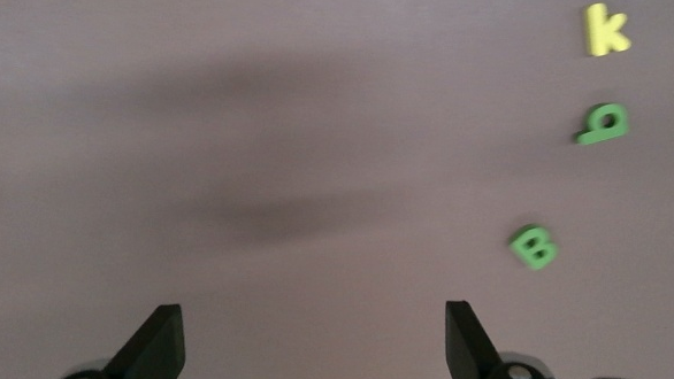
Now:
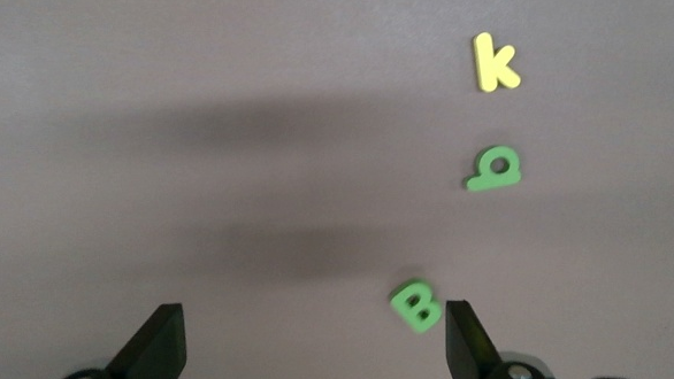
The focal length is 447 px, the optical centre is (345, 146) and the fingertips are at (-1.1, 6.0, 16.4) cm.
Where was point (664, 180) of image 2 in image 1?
out of view
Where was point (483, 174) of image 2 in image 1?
[592, 129]
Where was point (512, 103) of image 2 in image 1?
[622, 65]
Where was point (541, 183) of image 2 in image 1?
[649, 134]
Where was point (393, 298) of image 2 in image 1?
[512, 242]
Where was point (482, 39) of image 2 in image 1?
[595, 9]
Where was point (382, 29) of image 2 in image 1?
[497, 4]
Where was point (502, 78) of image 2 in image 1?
[612, 43]
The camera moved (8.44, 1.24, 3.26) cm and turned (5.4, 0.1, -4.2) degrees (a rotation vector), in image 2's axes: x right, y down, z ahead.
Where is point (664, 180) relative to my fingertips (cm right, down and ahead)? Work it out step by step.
Match in image 1: out of view, so can't triangulate
Estimated depth ≈ 27.0 cm
Right of the camera ≈ 19.6 cm
Down from the camera ≈ 2.1 cm
From the fingertips = (right, down, depth) − fingertips = (19.6, 2.1, 27.0) − (-1.1, 6.0, 16.4) = (20.7, -3.9, 10.6) cm
If I closed now, would that point be between the fingertips? no
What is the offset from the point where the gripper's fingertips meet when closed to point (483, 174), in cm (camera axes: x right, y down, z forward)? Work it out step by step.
Match in image 1: (592, 129)
Lens distortion: small
With the camera's turn undone = (592, 129) rotated by (-5.4, -0.1, 4.2) degrees = (591, 189)
Parallax in x = 591 − 483 = 108 px
Pixels from centre = 591 − 345 = 246 px
Depth = (focal length × move right − pixels from centre × move ahead) ÷ parallax = (447 × 8.44 − 246 × 3.26) ÷ 108 = (3772.68 − 801.96) ÷ 108 = 2970.72 ÷ 108 = 27.5 cm
Right of the camera = (x − centre x) × depth ÷ focal length = (483 − 345) × 27.5 ÷ 447 = 8.5 cm
Down from the camera = (y − centre y) × depth ÷ focal length = (174 − 146) × 27.5 ÷ 447 = 1.7 cm
From the fingertips = (right, down, depth) − fingertips = (8.5, 1.7, 27.5) − (-1.1, 6.0, 16.4) = (9.6, -4.3, 11.1) cm
If I closed now, would that point be between the fingertips? no
